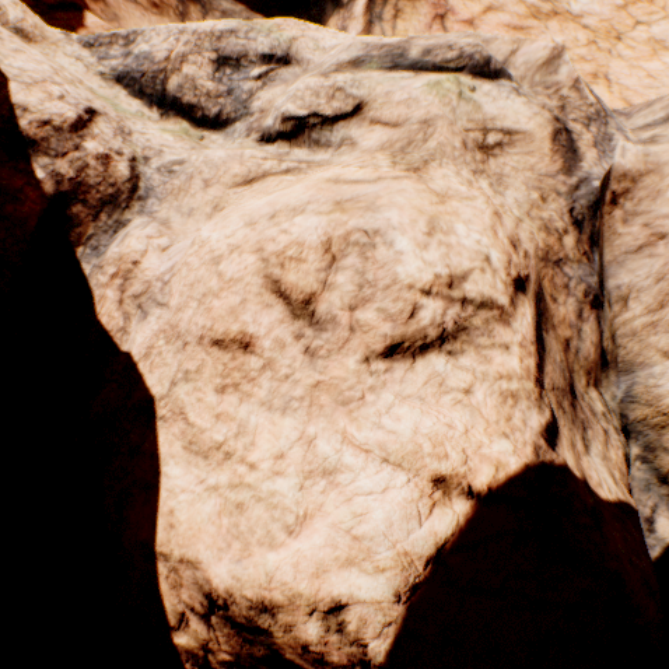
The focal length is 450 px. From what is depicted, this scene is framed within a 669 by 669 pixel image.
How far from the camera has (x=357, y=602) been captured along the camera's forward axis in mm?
1994

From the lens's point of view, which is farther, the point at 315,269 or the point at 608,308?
the point at 608,308

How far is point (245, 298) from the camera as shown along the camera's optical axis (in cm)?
275

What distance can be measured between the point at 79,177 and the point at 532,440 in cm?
431

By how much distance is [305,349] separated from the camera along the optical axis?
8.31 ft

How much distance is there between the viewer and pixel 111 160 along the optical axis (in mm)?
4288

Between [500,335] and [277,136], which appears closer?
[500,335]

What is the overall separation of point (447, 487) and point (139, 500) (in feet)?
6.60

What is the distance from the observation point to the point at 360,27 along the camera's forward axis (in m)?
11.3

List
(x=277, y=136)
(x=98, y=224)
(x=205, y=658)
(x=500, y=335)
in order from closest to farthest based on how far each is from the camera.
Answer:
1. (x=500, y=335)
2. (x=205, y=658)
3. (x=98, y=224)
4. (x=277, y=136)

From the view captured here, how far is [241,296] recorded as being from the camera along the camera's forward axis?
9.05 feet

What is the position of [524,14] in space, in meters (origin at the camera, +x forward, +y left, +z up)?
(11.92, -4.58, 7.76)

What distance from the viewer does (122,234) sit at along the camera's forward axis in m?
4.12

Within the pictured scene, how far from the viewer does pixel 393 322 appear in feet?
7.80

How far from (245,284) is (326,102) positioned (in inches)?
103

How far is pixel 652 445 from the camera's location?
3416 millimetres

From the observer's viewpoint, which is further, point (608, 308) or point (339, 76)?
point (339, 76)

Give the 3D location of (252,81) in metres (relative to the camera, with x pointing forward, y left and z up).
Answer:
(5.31, 0.96, 2.87)

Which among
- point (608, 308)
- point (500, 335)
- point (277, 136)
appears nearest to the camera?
point (500, 335)

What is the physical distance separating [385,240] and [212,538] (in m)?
1.89

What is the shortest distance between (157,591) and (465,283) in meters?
2.55

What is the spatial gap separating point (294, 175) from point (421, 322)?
2.29 m

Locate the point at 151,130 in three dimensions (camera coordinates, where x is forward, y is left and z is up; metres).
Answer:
(4.95, 2.01, 2.20)
